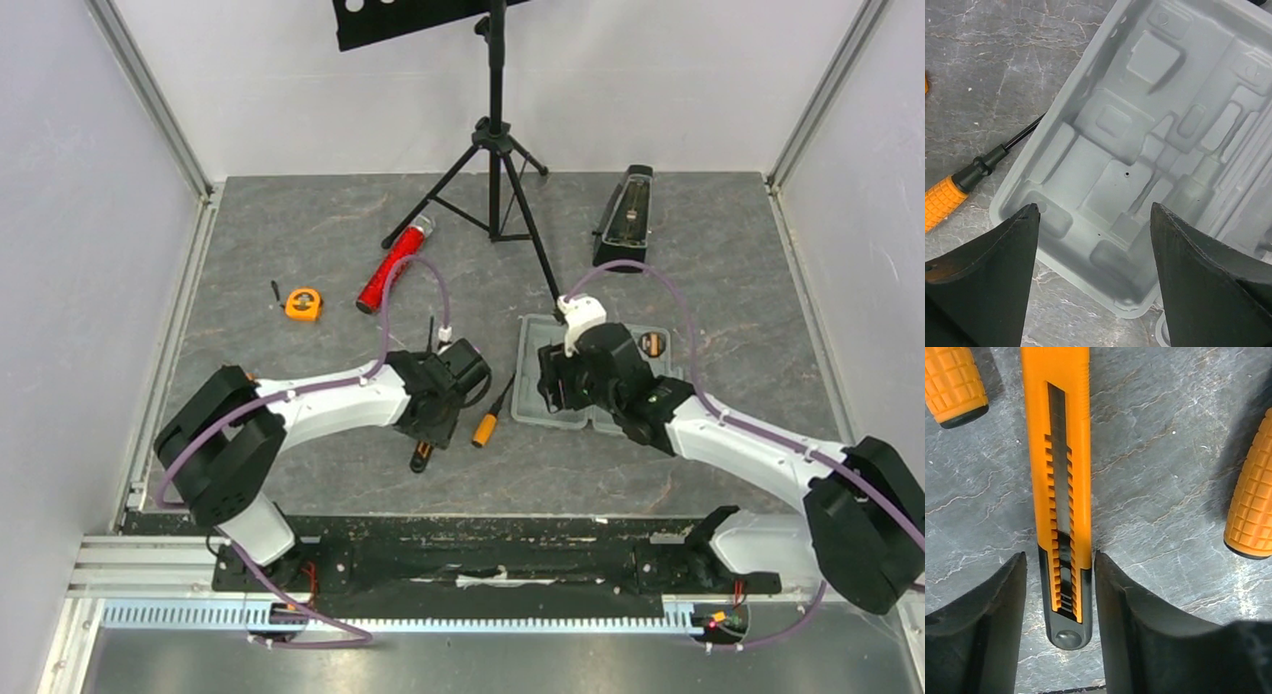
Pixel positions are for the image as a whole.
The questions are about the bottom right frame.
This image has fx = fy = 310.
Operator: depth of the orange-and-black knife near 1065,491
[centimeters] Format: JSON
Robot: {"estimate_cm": 12.9}
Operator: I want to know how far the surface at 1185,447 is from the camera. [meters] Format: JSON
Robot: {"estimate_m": 0.128}
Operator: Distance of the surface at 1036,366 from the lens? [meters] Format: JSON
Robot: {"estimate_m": 0.099}
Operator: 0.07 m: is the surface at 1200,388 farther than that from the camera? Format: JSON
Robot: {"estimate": true}
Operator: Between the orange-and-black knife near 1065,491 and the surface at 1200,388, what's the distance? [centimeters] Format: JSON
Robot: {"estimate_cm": 6.3}
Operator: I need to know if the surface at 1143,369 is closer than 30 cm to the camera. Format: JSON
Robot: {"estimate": true}
